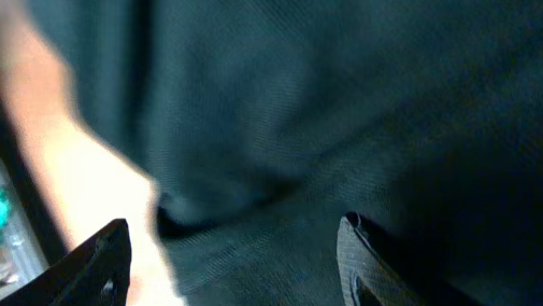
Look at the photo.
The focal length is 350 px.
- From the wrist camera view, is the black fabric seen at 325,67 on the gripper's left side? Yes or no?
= no
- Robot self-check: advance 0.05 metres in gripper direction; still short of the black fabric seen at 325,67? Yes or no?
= no
